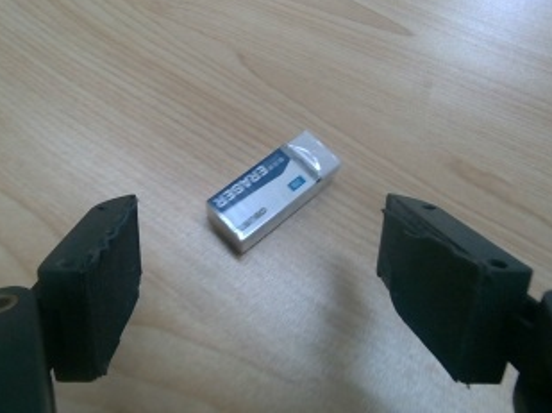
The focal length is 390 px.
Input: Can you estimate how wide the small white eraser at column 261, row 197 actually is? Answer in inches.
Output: about 0.7 inches
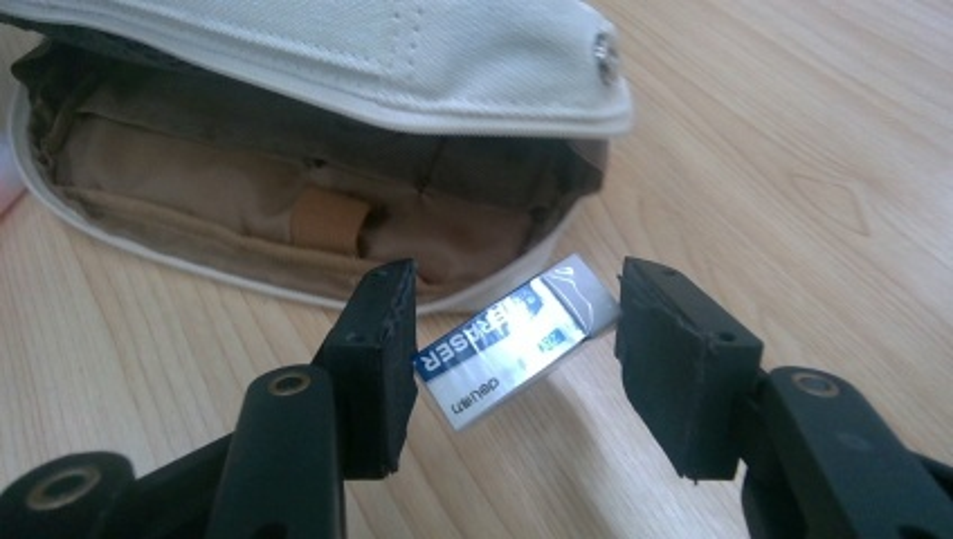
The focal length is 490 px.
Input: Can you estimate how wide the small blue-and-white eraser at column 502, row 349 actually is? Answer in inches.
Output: about 0.6 inches
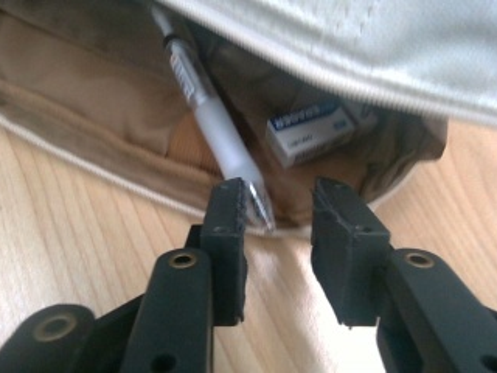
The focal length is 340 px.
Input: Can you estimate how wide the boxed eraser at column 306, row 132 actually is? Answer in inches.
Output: about 0.7 inches
